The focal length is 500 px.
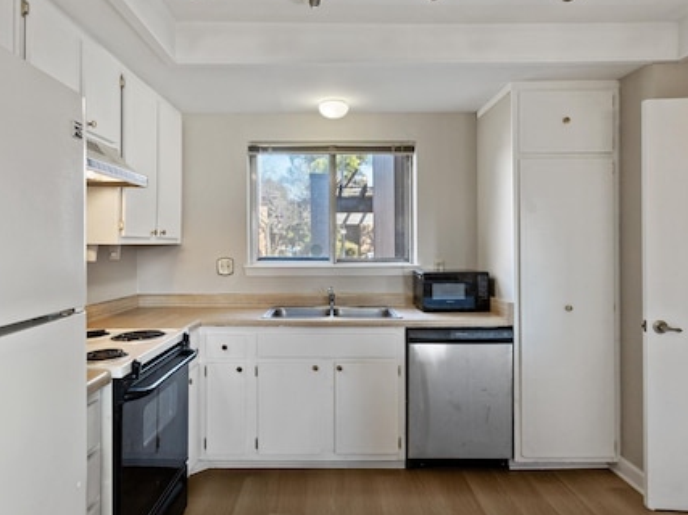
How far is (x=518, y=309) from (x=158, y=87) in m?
2.44

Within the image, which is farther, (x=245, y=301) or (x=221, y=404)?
(x=245, y=301)

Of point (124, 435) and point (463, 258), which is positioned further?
point (463, 258)

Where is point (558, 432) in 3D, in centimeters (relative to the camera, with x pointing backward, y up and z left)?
(-291, -99, -122)

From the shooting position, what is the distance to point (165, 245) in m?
3.47

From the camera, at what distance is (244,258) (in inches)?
138

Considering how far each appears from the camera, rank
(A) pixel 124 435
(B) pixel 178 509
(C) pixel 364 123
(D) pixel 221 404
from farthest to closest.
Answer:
(C) pixel 364 123 → (D) pixel 221 404 → (B) pixel 178 509 → (A) pixel 124 435

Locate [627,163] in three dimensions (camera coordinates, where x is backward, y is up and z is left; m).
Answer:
(-2.78, 0.52, -1.55)

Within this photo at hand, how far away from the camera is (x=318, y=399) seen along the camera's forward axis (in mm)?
2897

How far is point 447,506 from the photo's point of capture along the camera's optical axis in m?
2.55

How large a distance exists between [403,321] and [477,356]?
465 millimetres

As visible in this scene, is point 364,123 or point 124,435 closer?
point 124,435

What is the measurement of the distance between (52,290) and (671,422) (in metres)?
2.71

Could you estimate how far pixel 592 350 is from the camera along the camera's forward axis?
288cm

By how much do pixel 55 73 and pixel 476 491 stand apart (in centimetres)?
277

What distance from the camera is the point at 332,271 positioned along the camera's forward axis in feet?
11.5

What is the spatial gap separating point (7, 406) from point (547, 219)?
2.70 meters

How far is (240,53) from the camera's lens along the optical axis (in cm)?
244

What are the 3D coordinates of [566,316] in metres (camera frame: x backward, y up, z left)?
(-2.88, -0.33, -1.26)

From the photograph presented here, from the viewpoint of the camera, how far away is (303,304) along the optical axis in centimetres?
348

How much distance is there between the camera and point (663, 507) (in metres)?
2.49

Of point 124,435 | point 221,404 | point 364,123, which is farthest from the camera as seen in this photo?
point 364,123

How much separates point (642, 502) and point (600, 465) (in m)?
0.38
